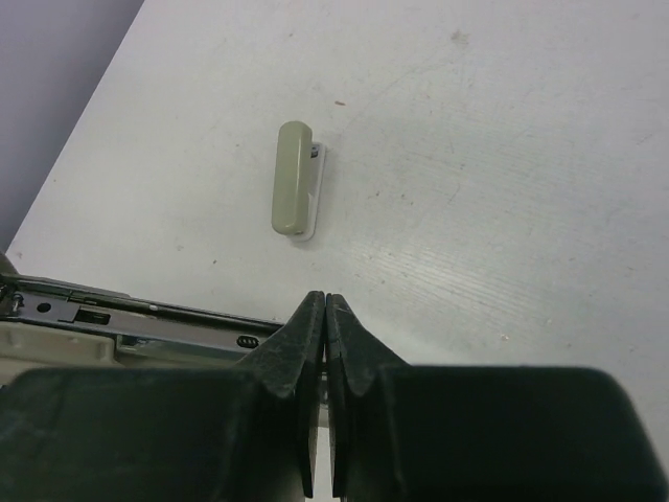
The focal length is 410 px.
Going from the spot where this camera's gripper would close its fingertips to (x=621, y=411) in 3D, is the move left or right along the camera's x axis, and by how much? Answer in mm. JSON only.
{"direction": "right", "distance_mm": 25}

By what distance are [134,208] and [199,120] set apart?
0.131 meters

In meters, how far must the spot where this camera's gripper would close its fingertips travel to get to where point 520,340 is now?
0.216

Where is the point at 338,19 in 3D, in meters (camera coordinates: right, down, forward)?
(0.006, -0.255, 0.453)

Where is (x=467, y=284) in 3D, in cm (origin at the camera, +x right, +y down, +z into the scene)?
(10.8, 2.8, 32.9)

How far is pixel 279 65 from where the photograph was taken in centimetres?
46.7

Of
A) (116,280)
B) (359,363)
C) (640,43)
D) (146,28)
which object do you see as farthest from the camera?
(146,28)

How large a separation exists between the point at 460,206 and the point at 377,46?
0.199m

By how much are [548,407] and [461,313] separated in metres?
0.308

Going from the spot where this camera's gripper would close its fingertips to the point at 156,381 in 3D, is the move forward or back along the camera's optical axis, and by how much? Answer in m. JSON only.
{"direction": "back", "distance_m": 0.116}

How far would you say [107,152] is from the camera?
0.540 meters

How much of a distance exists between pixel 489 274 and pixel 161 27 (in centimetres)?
54.8

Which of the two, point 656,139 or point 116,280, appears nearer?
point 656,139

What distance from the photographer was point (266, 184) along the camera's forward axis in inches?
16.92

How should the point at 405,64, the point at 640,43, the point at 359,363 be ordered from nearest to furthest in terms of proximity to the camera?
the point at 359,363 < the point at 640,43 < the point at 405,64

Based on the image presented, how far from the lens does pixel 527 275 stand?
1.032 ft

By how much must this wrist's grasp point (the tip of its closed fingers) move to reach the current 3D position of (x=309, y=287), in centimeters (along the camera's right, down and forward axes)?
(-1.8, 1.6, 23.1)

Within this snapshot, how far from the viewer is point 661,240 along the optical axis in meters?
0.288

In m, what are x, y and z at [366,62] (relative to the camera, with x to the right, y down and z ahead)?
(0.035, -0.193, 0.423)

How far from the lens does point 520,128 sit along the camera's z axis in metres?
0.347

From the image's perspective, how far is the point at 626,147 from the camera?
312 millimetres

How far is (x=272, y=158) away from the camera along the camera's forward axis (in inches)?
17.14

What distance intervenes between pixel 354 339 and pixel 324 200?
30.9 centimetres

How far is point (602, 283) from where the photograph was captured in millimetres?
294

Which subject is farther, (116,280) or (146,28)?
(146,28)

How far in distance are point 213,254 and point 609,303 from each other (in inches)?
13.89

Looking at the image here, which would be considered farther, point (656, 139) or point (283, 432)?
point (656, 139)
